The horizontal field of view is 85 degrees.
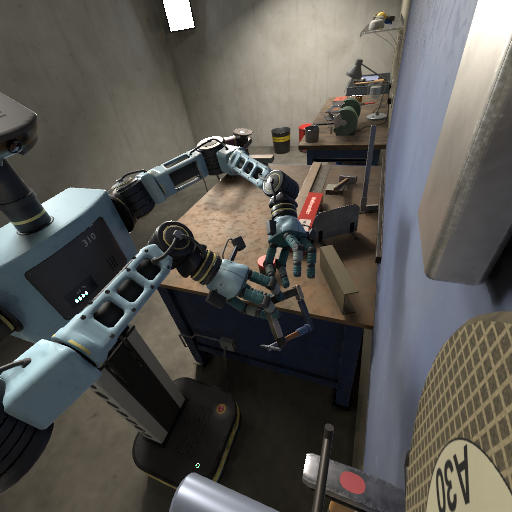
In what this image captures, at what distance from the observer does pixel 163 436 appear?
1283mm

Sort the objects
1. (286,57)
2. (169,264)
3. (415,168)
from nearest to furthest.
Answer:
(169,264) < (415,168) < (286,57)

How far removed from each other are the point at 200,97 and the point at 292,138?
5.627ft

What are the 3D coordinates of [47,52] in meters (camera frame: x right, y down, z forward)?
(-2.106, -2.056, 2.789)

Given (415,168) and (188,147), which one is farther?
(188,147)

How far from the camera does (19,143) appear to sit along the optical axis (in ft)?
1.474

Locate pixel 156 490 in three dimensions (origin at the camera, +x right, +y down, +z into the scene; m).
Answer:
(-0.492, 1.160, 1.366)

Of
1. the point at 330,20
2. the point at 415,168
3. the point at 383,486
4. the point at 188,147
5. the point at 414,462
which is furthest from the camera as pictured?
the point at 188,147

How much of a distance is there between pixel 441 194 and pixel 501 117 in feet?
0.193

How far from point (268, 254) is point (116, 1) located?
4559 mm

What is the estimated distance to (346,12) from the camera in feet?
11.113

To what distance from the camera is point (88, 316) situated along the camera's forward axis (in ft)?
1.097

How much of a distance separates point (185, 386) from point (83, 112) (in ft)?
10.985

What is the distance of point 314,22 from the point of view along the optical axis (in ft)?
11.648

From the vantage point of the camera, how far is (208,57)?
4.240 meters

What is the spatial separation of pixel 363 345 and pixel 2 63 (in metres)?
3.788

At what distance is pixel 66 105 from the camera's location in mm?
3024

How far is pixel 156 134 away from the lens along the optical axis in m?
4.330

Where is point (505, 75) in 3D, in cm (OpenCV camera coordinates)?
(10.4, -7.5, 11.5)

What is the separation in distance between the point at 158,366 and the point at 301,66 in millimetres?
4301

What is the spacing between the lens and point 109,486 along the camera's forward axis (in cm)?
140.4

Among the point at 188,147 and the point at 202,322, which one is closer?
the point at 202,322

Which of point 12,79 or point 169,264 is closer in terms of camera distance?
point 169,264
